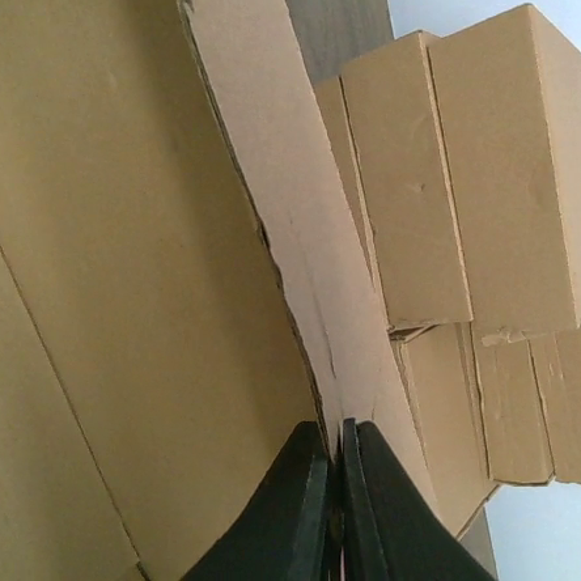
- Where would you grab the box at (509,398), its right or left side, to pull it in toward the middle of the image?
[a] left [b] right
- [a]
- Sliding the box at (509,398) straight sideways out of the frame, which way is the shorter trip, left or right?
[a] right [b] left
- [a]
